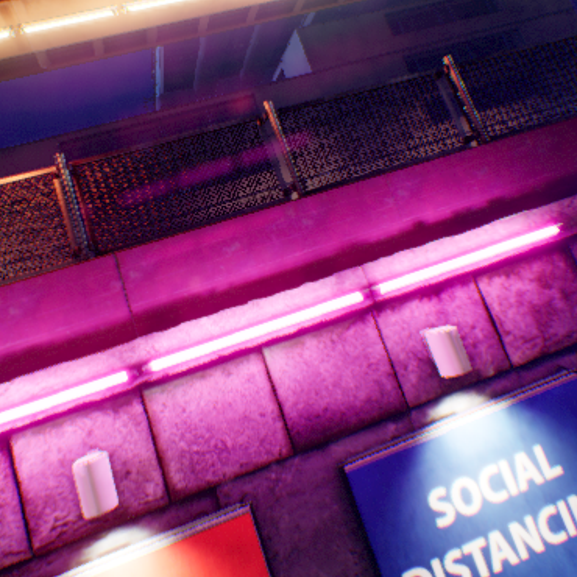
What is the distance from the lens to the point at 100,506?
13.6 feet

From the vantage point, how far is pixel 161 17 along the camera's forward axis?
1161 cm

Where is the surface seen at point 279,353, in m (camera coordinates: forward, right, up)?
(5.06, -0.12, -0.59)

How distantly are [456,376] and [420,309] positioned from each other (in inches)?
28.6

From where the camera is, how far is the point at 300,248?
17.3 feet

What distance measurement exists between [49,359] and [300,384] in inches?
94.0

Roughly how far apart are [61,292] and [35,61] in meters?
13.3

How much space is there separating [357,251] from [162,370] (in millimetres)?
2333

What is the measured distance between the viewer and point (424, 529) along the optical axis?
5163 millimetres

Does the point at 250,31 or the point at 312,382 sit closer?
the point at 312,382

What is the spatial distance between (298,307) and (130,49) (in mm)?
13847

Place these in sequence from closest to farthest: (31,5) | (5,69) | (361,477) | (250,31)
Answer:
(361,477) → (31,5) → (5,69) → (250,31)

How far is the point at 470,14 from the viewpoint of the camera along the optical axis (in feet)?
106

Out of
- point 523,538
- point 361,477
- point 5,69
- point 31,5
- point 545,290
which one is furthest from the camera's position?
point 5,69

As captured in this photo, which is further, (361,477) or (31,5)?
(31,5)

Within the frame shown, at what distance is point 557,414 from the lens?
562 centimetres

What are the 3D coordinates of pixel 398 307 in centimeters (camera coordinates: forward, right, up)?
(542, 107, -15)

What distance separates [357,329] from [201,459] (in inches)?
76.2

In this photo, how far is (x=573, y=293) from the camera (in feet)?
19.5

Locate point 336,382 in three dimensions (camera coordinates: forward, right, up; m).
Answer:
(5.18, 0.41, -0.87)

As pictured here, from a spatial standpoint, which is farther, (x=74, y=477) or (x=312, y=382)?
(x=312, y=382)

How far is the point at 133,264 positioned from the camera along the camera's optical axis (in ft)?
15.7

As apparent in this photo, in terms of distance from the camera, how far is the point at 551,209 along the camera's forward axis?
5.80m
